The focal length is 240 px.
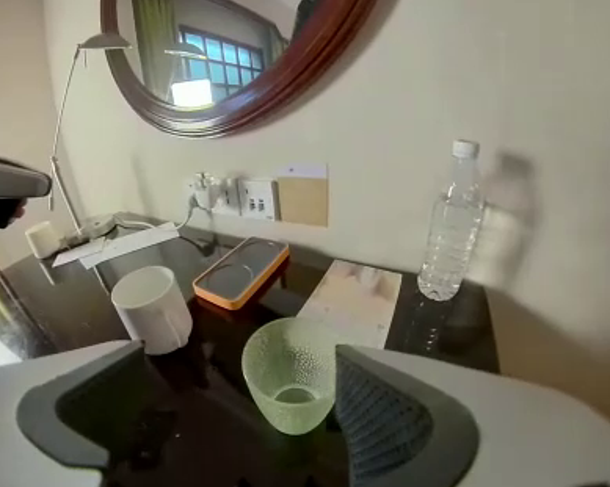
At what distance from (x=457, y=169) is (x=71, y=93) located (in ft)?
4.434

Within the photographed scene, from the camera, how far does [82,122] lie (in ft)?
2.114

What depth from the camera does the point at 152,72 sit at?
0.423m

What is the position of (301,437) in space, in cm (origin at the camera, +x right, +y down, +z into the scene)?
(0.6, 18.3, 19.5)

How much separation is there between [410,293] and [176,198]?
0.601 meters

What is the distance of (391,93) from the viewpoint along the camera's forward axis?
1.021 feet

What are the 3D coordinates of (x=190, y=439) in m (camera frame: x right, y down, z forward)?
(-0.098, 0.195, 0.177)

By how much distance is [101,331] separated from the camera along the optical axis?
271mm

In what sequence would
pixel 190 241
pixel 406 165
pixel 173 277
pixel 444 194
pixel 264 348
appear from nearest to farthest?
pixel 264 348, pixel 173 277, pixel 444 194, pixel 406 165, pixel 190 241

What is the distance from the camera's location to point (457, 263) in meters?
0.321

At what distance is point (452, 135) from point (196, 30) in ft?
1.668

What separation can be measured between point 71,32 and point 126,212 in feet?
2.730

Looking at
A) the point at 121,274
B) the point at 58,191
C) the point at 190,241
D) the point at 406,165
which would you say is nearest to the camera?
the point at 406,165

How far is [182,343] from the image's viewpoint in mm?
265

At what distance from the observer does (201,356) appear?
0.264 metres

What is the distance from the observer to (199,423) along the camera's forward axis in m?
0.193

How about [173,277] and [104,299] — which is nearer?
[173,277]

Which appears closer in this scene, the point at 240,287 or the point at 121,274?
the point at 240,287

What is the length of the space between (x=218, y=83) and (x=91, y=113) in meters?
0.699

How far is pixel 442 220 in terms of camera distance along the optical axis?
0.314 metres

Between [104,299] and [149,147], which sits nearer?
[104,299]

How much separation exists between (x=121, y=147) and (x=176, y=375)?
2.507ft

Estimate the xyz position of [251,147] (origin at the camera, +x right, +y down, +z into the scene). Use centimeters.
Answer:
(-10.0, -19.0, 43.8)
